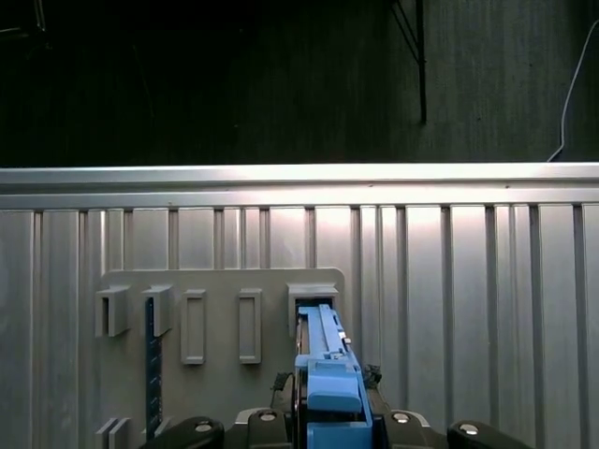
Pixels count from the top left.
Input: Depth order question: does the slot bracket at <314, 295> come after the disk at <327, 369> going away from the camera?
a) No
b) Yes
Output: b)
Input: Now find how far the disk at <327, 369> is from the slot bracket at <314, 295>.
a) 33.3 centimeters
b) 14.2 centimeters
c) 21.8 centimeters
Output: b)
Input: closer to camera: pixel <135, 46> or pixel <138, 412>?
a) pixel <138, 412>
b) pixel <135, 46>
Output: a)
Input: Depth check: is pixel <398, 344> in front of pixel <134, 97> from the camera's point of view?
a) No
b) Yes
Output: b)
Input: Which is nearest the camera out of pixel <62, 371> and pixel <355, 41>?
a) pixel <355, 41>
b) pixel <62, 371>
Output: b)
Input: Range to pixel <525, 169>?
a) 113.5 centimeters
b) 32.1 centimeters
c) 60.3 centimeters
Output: b)
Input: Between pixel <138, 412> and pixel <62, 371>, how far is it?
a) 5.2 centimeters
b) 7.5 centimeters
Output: b)
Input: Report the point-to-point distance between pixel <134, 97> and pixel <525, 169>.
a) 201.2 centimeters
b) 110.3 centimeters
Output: b)
